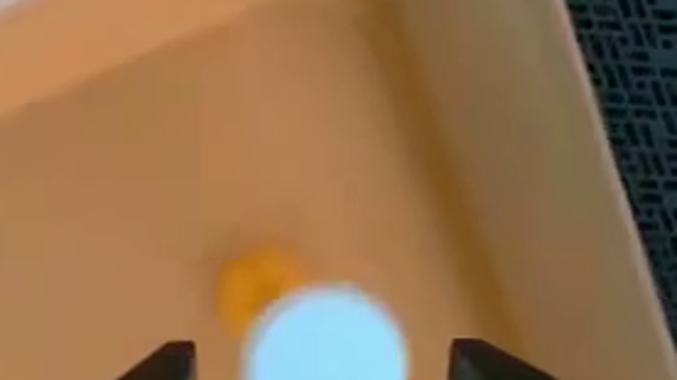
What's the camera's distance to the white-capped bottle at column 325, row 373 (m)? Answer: About 0.127 m
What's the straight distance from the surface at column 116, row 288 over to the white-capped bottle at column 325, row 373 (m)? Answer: About 0.071 m
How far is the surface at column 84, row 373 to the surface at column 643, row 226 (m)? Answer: About 0.437 m
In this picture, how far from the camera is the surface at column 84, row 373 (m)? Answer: About 0.177 m
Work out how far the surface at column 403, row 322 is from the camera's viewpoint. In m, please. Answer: About 0.197 m
